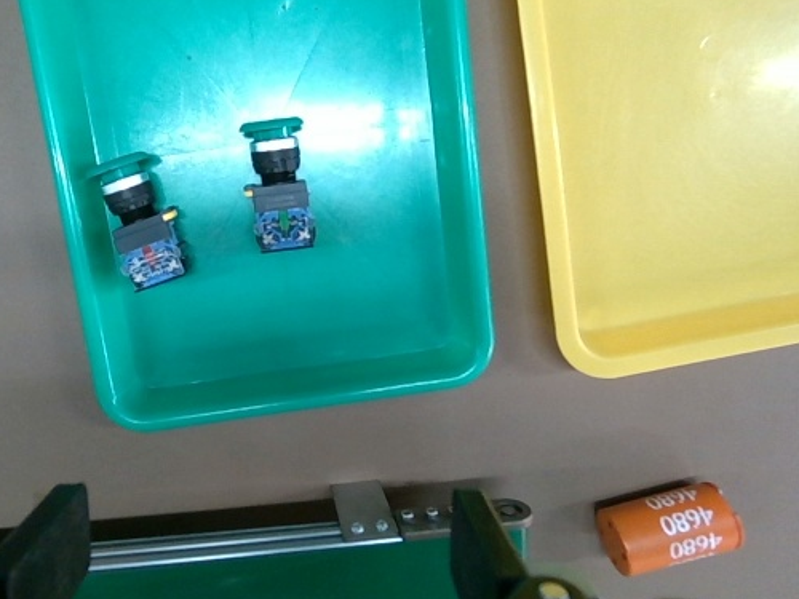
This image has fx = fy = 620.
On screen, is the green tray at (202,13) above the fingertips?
yes
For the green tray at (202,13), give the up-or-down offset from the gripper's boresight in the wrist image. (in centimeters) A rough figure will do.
up 20
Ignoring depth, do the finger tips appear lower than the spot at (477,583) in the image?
no
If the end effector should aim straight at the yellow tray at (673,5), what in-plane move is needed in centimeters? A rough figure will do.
right 24, then up 20
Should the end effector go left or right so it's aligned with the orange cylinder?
right
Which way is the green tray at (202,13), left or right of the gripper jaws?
left
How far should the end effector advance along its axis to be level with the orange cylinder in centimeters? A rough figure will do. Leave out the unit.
23
